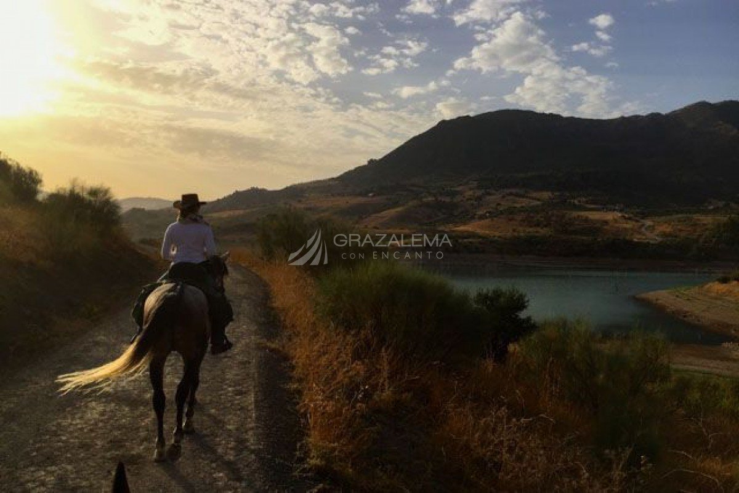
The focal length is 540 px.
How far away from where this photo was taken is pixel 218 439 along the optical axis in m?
5.91

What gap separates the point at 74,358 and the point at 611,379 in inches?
437

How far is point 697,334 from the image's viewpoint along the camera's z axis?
38.4m

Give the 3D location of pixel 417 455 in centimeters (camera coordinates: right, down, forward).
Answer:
(54, 236, 615)

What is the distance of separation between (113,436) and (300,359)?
3309mm

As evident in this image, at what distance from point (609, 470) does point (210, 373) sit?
5.89 m

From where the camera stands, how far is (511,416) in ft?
26.8

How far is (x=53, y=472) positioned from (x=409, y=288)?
722 cm

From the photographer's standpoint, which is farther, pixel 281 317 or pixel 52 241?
pixel 52 241

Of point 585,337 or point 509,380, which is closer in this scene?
point 509,380

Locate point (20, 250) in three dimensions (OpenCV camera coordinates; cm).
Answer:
(-914, 11, 1421)

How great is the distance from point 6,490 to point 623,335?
48.5 ft

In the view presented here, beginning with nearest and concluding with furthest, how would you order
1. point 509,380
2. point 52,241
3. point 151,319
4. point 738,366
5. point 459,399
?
point 151,319 < point 459,399 < point 509,380 < point 52,241 < point 738,366

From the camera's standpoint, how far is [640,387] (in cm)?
1309

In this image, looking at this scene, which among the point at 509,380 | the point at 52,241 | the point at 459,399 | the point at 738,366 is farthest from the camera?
the point at 738,366

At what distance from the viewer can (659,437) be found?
8.79m

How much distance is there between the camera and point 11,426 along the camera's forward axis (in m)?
5.97

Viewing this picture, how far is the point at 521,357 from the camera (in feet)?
51.8

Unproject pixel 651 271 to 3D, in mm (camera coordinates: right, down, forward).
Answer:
(38094, 3414, 73500)

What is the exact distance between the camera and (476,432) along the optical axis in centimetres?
643

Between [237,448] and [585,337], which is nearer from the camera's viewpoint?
[237,448]

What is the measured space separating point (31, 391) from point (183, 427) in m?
2.65

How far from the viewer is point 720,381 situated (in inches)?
854
